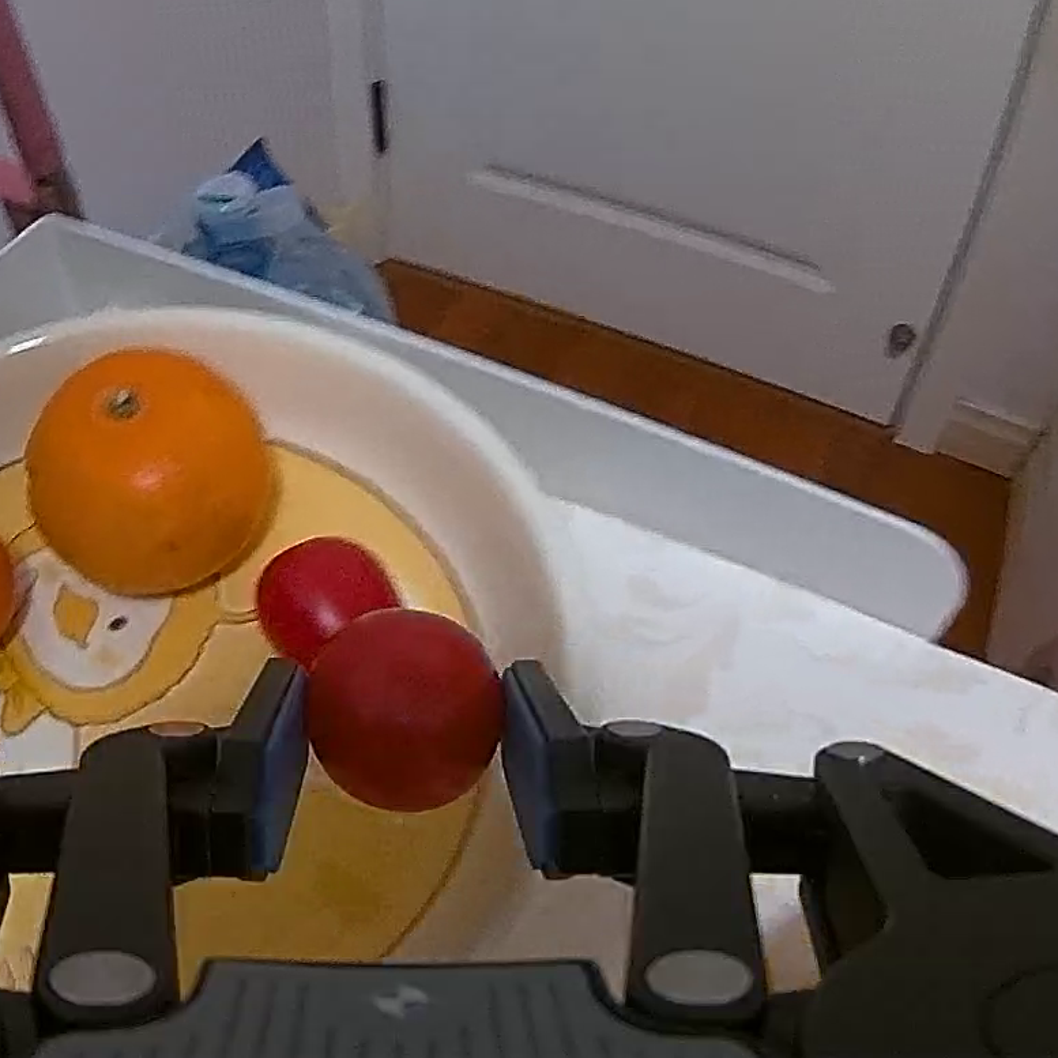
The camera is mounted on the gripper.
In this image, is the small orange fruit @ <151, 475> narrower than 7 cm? Yep
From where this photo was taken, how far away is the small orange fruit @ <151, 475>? Depth: 21.7 cm.
